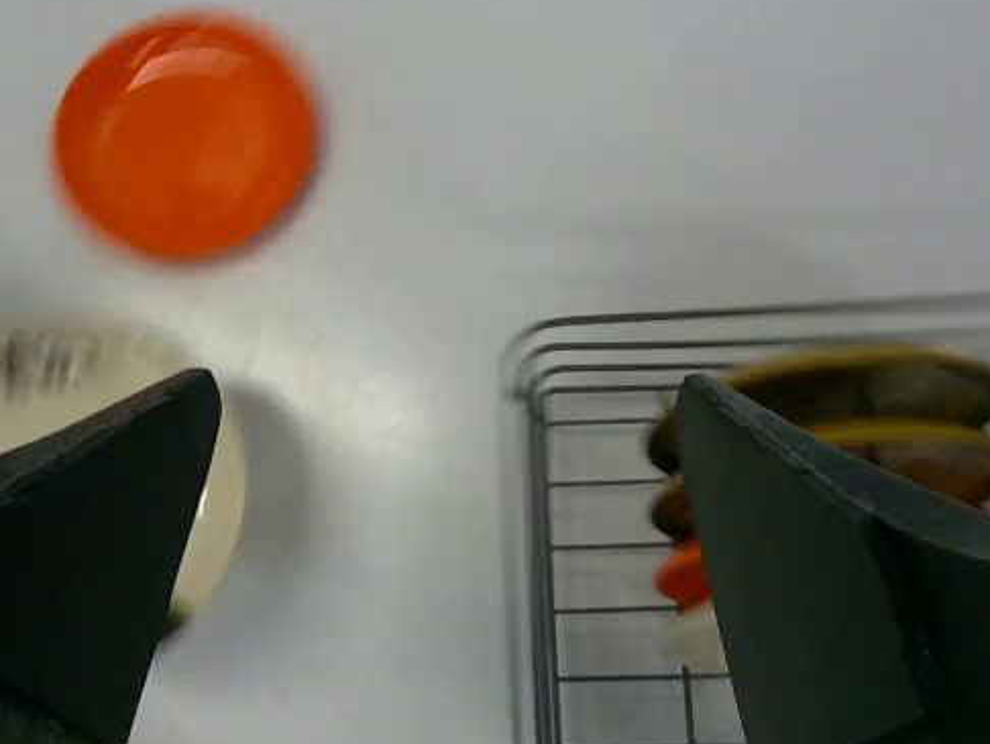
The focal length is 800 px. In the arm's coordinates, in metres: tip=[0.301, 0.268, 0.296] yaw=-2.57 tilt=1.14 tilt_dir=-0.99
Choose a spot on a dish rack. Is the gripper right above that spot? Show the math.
Dish rack: at (616, 712)
Spot straight below the gripper: (475, 467)
Offset right in the picture ≈ 0.070 m
Offset up in the picture ≈ -0.119 m
Picture right, in the arm's axes = (cos(yaw), sin(yaw)) = (cos(-2.57), sin(-2.57)) = (-0.841, -0.541)
Picture up, in the arm's axes = (-sin(yaw), cos(yaw)) = (0.541, -0.841)
Move = offset right × picture right + offset up × picture up = 0.070 × (-0.841, -0.541) + (-0.119) × (0.541, -0.841) = (-0.123, 0.062) m
New position = tip + move = (0.301, 0.268) + (-0.123, 0.062) = (0.178, 0.330) m
Distance to move = √((-0.123)² + 0.062²) = 0.138 m
Lined up (within 0.02 m)? 0.138 ≥ 0.02, so no
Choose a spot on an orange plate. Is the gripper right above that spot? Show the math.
Orange plate: at (186, 123)
Spot straight below the gripper: (475, 467)
Offset right in the picture ≈ -0.162 m
Offset up in the picture ≈ 0.188 m
Picture right, in the arm's axes = (cos(yaw), sin(yaw)) = (cos(-2.57), sin(-2.57)) = (-0.841, -0.541)
Picture up, in the arm's axes = (-sin(yaw), cos(yaw)) = (0.541, -0.841)
Move = offset right × picture right + offset up × picture up = -0.162 × (-0.841, -0.541) + 0.188 × (0.541, -0.841) = (0.238, -0.070) m
New position = tip + move = (0.301, 0.268) + (0.238, -0.070) = (0.539, 0.198) m
Distance to move = √(0.238² + (-0.070)²) = 0.248 m
Lined up (within 0.02 m)? 0.248 ≥ 0.02, so no
